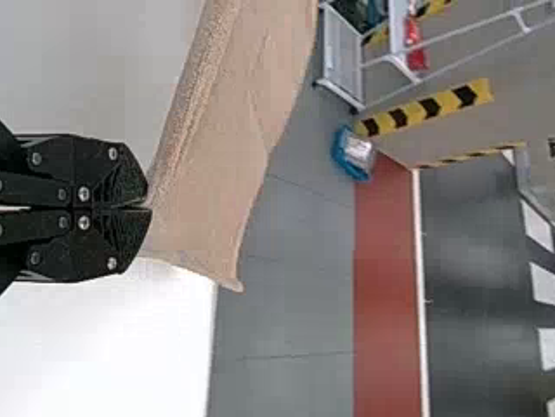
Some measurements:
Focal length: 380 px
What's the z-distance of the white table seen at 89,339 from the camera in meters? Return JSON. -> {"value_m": 0.41}
